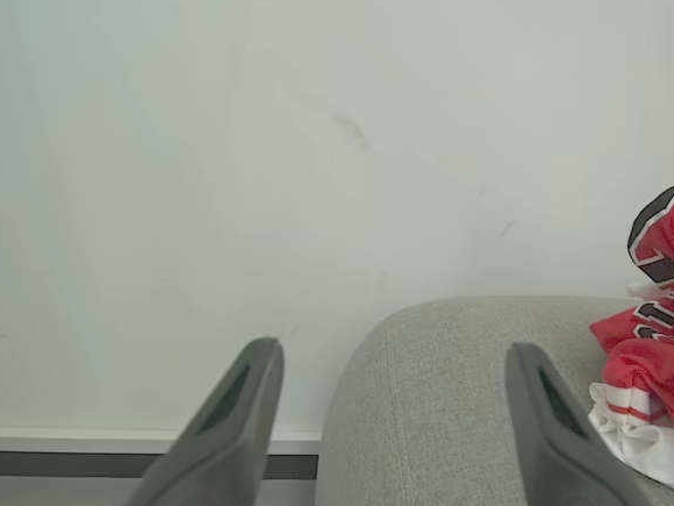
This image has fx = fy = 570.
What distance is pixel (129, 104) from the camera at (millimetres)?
524 millimetres.

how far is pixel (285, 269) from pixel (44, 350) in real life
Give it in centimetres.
27.2 centimetres.

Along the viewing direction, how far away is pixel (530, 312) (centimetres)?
40.6 centimetres.

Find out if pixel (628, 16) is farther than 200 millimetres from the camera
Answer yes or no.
Yes.

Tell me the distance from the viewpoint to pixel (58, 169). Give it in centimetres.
54.5 centimetres.

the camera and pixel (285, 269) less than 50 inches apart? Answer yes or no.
Yes.

